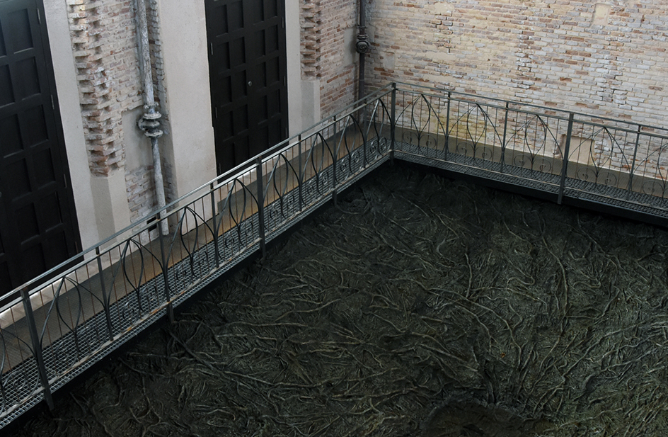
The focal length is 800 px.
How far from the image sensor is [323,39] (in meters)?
10.2

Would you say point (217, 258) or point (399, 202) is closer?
point (217, 258)

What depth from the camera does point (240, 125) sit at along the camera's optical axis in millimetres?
9355

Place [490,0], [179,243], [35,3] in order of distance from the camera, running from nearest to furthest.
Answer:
1. [35,3]
2. [179,243]
3. [490,0]

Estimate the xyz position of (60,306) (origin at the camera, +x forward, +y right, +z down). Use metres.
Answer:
(7.05, -2.44, 0.78)

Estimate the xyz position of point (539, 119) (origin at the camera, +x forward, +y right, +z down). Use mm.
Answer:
(9791, 2487, -1198)

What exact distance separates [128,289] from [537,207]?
445 cm

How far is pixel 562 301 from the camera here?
7.52 metres

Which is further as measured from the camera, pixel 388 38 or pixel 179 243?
pixel 388 38

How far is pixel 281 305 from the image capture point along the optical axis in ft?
23.7

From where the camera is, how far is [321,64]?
10288 millimetres

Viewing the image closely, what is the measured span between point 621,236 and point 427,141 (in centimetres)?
244

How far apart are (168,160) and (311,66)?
2.75 meters

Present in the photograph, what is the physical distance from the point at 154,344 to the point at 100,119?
7.27ft

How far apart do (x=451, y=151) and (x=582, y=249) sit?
2.35m

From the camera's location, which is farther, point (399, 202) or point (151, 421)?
point (399, 202)

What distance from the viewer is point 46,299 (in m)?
7.22

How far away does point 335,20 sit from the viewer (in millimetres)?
10366

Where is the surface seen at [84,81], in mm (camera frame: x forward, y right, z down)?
(7231, -2265, -1239)

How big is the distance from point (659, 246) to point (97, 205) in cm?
557

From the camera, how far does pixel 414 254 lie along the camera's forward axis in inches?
320

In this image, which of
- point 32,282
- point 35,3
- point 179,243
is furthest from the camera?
point 179,243

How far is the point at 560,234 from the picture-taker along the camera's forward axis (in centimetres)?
842
